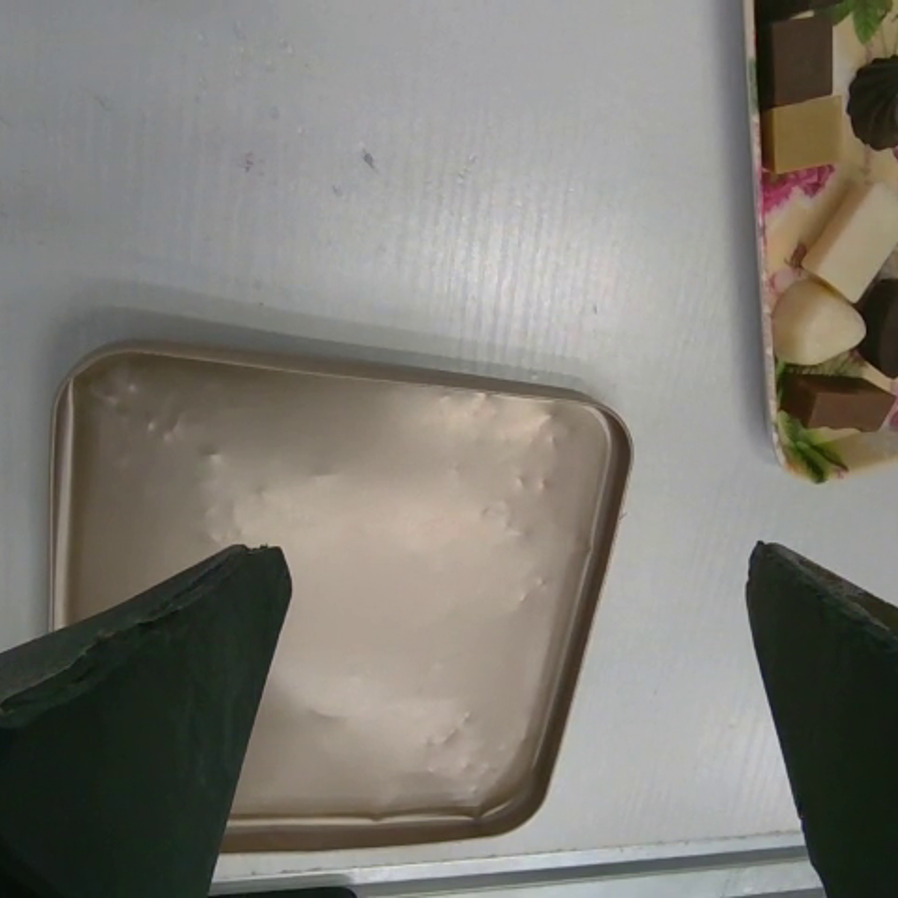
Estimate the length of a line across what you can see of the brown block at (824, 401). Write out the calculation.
Real size ≈ 4.1 cm
Opposite edges: (781, 398), (891, 406)
Size in the image = √((891 − 781)² + (406 − 398)²) = 110 px
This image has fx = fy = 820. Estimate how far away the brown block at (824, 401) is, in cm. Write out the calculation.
Distance = focal length × real size / size in the image = 820 × 4.1 / 110 = 30.6 cm
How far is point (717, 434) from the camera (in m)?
0.310
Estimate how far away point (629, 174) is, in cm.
26.7
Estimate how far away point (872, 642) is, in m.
0.096
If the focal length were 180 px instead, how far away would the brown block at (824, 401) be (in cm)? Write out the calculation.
Distance = focal length × real size / size in the image = 180 × 4.1 / 110 = 6.7 cm
